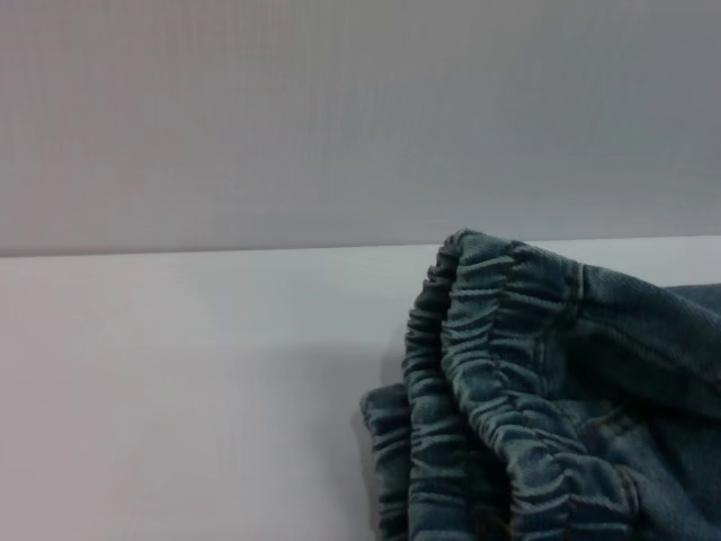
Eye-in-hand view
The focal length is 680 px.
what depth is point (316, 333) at About 29.5 centimeters from the camera.
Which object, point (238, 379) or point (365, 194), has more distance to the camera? Point (365, 194) is further.
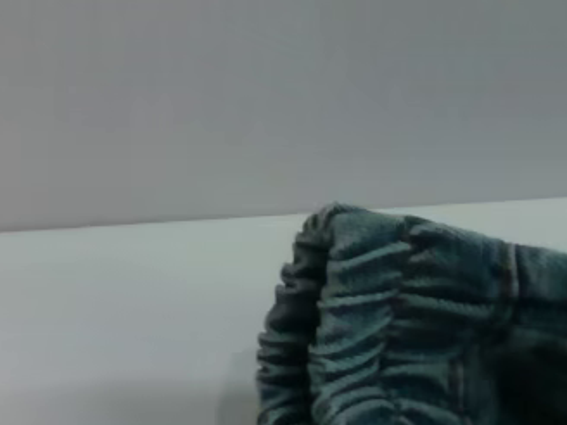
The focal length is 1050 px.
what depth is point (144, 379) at About 31.2 centimeters from the camera.
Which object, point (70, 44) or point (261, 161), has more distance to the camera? Point (261, 161) is further.
